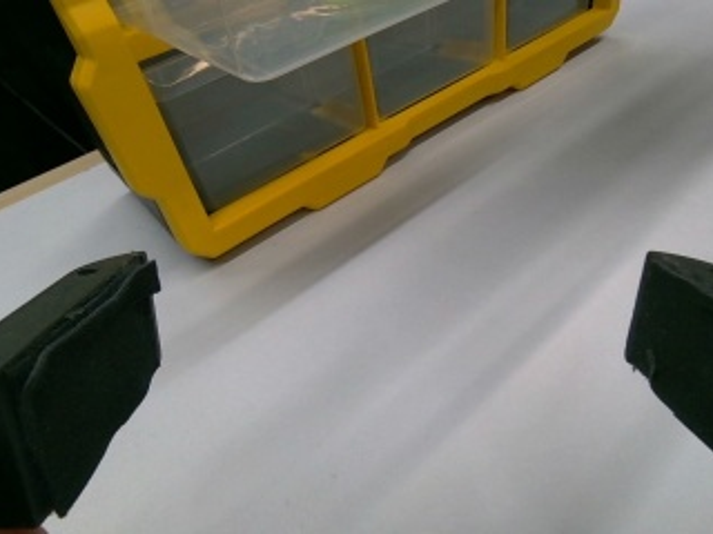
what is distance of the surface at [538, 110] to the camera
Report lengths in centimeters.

Its depth is about 33.9 cm.

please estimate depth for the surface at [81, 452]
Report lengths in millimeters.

Estimated at 70 mm.

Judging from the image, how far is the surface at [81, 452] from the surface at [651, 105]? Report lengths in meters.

Around 0.367 m, point to point.

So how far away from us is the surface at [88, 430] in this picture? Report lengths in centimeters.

Close to 7.2 cm.

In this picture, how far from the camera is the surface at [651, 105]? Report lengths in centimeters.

That's 31.8 cm.

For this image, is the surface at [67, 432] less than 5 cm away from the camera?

No.

